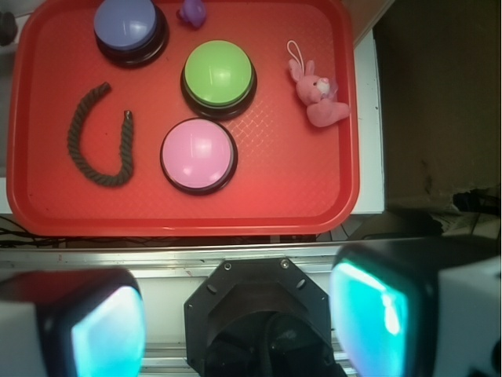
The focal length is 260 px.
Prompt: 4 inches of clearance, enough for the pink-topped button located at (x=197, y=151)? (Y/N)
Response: Y

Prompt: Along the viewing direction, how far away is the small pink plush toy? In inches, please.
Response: Depth: 10.9 inches.

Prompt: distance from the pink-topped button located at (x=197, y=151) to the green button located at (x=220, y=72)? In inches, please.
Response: They're about 3.4 inches apart.

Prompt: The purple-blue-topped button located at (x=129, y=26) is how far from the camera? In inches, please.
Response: Depth: 10.4 inches.

